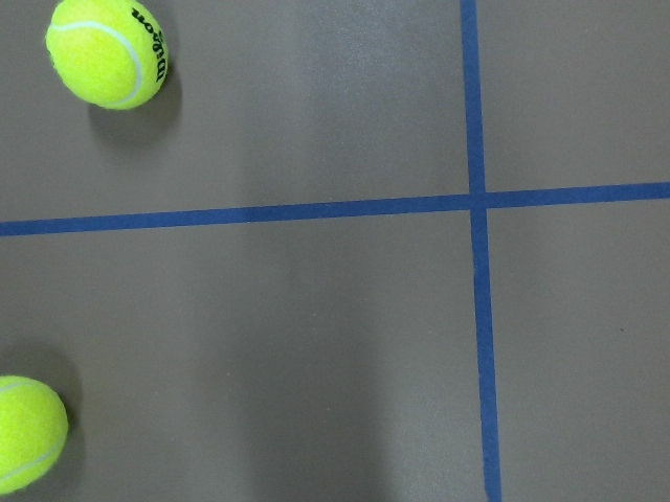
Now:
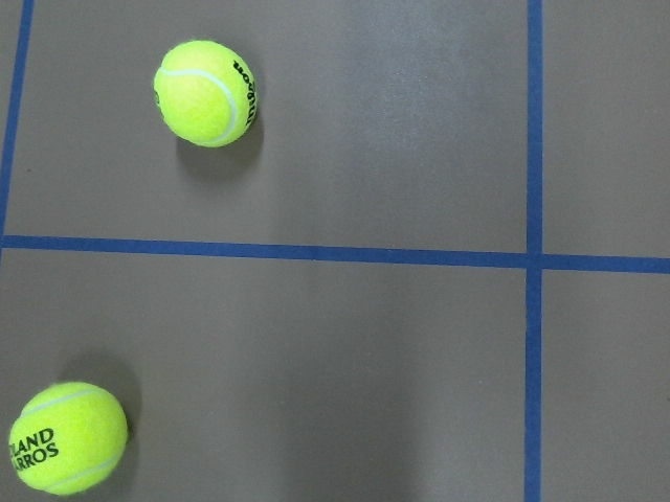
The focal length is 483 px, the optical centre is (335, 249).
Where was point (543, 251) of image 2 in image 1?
[487, 190]
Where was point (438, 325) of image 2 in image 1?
[384, 278]
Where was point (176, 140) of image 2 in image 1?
[86, 106]
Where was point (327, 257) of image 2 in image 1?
[262, 218]
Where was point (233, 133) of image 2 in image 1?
[143, 91]
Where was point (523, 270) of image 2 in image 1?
[467, 211]
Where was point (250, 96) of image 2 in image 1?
[157, 48]
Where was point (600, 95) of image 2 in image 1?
[535, 18]
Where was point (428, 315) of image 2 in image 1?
[373, 268]
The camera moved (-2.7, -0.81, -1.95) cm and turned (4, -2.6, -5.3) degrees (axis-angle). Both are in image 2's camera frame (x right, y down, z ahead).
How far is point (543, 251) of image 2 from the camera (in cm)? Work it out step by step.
In image 1: (487, 190)
Lens distortion: small
Without the rotation = (487, 190) rotated by (-4, 2.6, 5.3) degrees = (514, 239)
Parallax in x = 514 - 543 = -29 px
Pixels from centre = 514 - 335 = 179 px
Depth = (focal length * move right - pixels from centre * move ahead) / parallax = (483 * (-2.7) - 179 * (-1.95)) / (-29) = (-1304.1 - (-349.05)) / (-29) = -955.05 / (-29) = 32.9 cm
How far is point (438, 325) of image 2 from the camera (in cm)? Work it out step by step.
In image 1: (384, 278)
Lens distortion: small
Without the rotation = (384, 278) rotated by (-4, 2.6, 5.3) degrees = (402, 318)
Parallax in x = 402 - 438 = -36 px
Pixels from centre = 402 - 335 = 67 px
Depth = (focal length * move right - pixels from centre * move ahead) / parallax = (483 * (-2.7) - 67 * (-1.95)) / (-36) = (-1304.1 - (-130.65)) / (-36) = -1173.45 / (-36) = 32.6 cm
